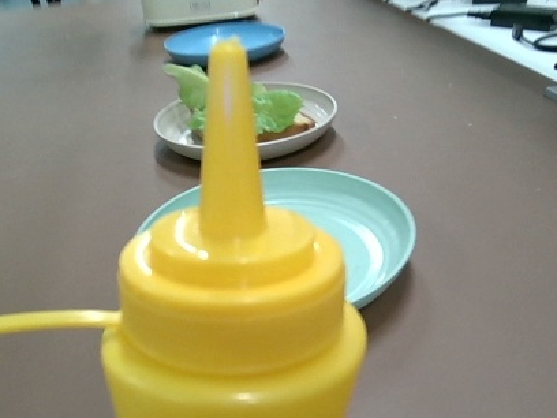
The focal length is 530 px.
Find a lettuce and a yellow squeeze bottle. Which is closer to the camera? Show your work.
Lettuce: pixel (276, 107), depth ≈ 53.1 cm
Yellow squeeze bottle: pixel (232, 353), depth ≈ 7.4 cm
Depths: 7.4 < 53.1
Answer: yellow squeeze bottle
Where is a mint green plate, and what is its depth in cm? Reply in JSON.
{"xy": [373, 224], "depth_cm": 39.6}
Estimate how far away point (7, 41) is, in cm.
108.6
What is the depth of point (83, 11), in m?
1.304
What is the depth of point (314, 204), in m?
0.429
